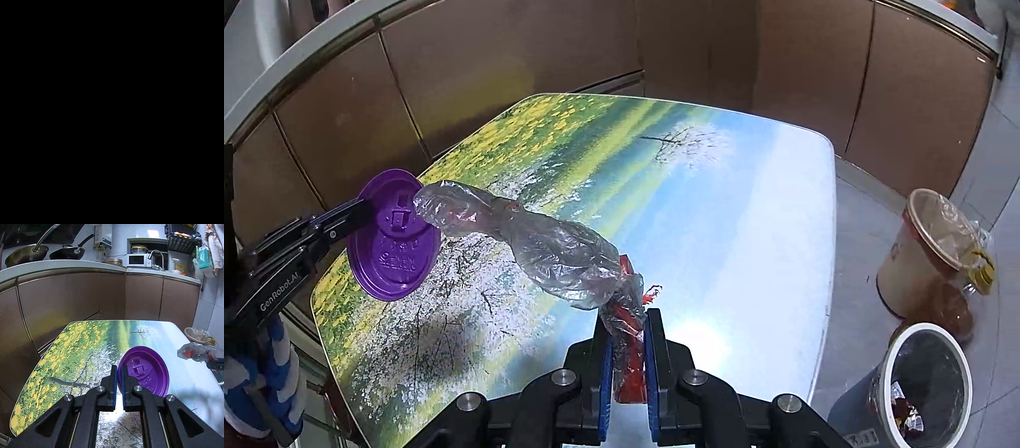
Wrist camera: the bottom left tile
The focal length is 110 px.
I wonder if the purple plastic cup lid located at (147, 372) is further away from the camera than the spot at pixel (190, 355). No.
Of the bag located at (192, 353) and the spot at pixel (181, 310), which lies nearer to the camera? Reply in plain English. In this photo, of the bag located at (192, 353) and the spot at pixel (181, 310), the one closer to the camera is the bag located at (192, 353).
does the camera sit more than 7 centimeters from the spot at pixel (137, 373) Yes.
